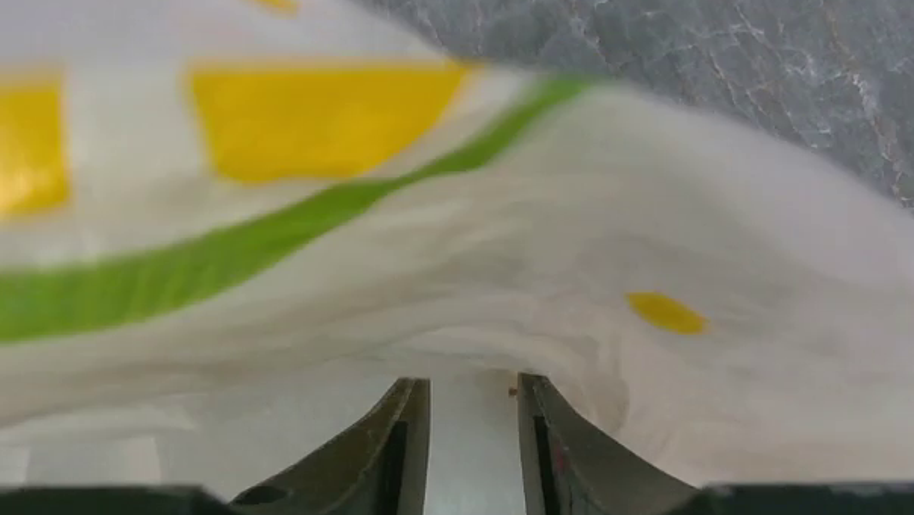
The lateral correction needed for the plastic bag at [264, 199] is to the left.
Along the tool axis, the plastic bag at [264, 199] sits beyond the tool tip by 10.9cm.
